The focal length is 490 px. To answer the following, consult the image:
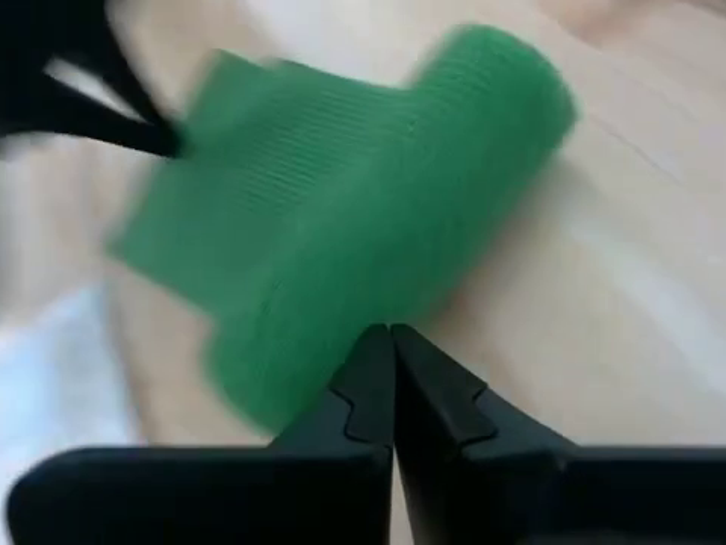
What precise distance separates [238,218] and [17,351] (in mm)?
117

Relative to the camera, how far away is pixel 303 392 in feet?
0.401

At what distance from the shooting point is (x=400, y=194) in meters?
0.126

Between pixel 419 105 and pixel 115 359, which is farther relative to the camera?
pixel 115 359

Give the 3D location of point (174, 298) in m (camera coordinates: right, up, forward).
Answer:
(-0.070, -0.010, 0.179)

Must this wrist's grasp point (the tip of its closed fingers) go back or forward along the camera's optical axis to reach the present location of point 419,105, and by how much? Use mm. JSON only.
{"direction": "forward", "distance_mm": 21}

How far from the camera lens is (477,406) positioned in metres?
0.069

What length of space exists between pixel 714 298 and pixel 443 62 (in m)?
0.088

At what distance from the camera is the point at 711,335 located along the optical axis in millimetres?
113

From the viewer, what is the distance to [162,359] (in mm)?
171

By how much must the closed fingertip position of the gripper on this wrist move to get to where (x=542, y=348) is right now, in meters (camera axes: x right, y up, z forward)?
(0.039, -0.001, 0.016)

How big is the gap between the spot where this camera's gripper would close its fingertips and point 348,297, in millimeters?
21

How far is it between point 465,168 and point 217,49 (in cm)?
15.7

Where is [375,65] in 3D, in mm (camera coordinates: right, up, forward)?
(5, 77, 183)

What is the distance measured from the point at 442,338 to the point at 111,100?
14.8 centimetres

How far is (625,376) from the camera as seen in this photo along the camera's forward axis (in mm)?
117

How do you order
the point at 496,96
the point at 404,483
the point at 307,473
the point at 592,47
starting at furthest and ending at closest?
the point at 592,47, the point at 496,96, the point at 404,483, the point at 307,473

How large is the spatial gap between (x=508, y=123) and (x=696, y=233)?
5.3cm

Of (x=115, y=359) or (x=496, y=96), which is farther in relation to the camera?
(x=115, y=359)

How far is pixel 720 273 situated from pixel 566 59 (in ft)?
0.257

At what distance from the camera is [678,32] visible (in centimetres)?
14.2

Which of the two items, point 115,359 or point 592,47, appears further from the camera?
point 115,359

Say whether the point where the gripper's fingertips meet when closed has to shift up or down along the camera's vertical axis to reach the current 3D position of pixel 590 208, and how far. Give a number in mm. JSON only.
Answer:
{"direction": "up", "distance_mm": 36}

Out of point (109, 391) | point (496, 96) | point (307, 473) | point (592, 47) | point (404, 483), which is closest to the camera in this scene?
point (307, 473)

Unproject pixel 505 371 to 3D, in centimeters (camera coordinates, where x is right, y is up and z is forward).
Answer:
(3.7, -2.5, 12.7)

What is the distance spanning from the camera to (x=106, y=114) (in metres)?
0.167

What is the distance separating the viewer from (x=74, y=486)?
0.108ft
